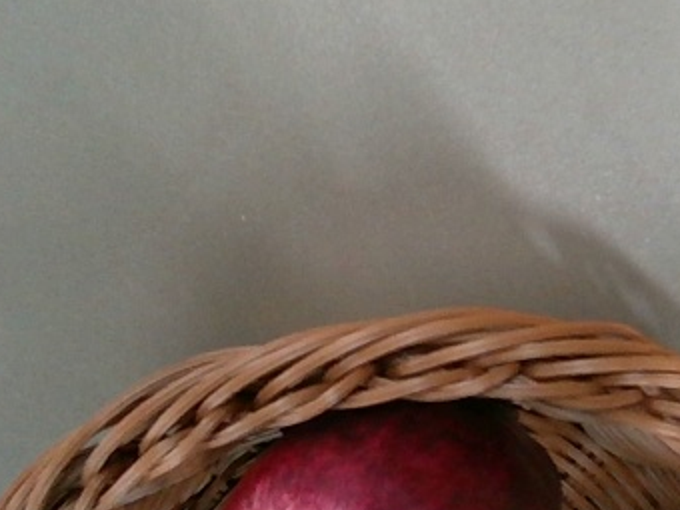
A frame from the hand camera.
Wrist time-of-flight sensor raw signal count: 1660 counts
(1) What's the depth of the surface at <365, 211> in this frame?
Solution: Its depth is about 20.5 cm.
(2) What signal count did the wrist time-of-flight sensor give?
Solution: 1660 counts
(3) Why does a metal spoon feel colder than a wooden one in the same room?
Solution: Metal conducts heat away from your hand faster than wood does.
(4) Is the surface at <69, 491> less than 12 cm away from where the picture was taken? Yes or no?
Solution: no
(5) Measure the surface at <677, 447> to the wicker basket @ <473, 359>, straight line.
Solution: Looks like 4.7 cm.
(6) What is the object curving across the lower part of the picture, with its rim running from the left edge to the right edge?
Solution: A wicker basket
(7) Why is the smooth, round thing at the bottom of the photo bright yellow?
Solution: It isn't yellow; it is a dark red or purplish color.
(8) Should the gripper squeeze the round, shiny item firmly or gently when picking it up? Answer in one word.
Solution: Gently
